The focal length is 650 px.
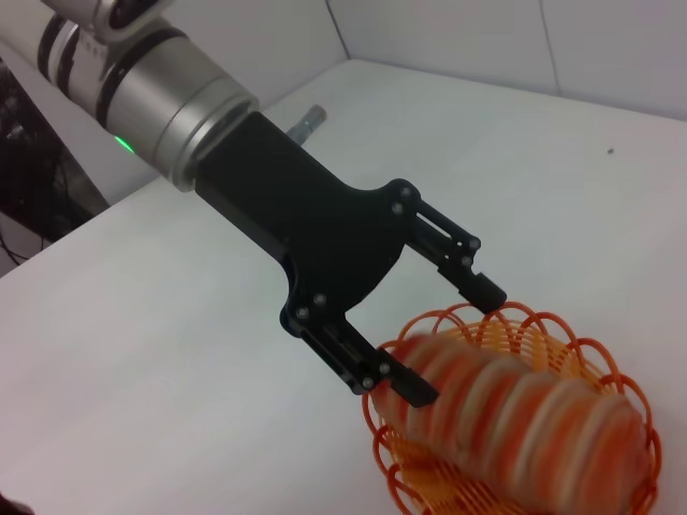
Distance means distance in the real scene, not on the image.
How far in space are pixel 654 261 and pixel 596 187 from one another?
99mm

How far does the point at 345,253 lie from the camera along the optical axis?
0.247m

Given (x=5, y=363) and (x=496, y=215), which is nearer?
(x=496, y=215)

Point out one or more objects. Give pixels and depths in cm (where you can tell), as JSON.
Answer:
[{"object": "basket", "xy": [558, 327]}, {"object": "bread", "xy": [526, 424], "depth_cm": 27.4}]

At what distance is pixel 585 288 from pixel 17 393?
501mm

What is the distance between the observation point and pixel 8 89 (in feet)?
4.578

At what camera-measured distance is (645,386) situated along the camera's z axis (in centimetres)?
35.0

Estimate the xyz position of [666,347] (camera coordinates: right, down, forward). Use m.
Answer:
(0.175, 0.049, 0.364)

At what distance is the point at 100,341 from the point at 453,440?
1.402 ft

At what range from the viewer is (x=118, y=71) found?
0.237 m

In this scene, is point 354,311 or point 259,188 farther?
point 354,311

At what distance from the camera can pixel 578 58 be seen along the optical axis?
0.586 meters

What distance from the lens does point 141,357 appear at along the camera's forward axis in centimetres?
56.6

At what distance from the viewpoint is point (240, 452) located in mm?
432

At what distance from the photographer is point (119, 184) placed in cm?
87.8

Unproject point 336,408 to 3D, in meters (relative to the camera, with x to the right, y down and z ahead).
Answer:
(-0.009, 0.098, 0.428)

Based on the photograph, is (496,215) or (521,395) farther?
(496,215)

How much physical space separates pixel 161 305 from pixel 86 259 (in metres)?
0.210
